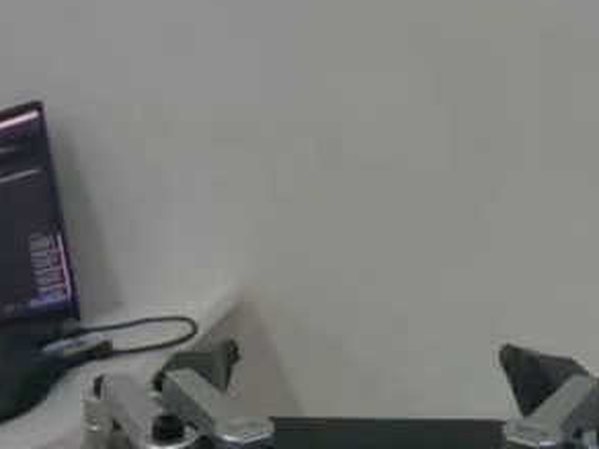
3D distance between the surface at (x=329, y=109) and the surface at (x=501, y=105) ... 0.182 metres
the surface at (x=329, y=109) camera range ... 0.727 metres
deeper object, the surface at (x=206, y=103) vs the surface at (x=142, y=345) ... the surface at (x=206, y=103)
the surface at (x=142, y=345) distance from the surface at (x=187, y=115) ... 0.277 metres
